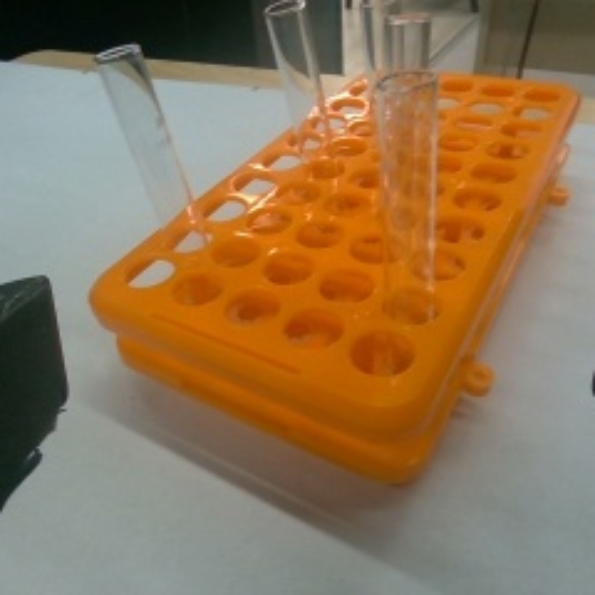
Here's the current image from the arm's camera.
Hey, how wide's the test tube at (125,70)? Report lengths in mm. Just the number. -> 14
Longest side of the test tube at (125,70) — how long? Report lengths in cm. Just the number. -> 5.8
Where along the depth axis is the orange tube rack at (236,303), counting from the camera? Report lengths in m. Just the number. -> 0.178
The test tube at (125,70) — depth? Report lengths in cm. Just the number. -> 16.6
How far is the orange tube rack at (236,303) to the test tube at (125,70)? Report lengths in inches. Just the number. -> 3.2
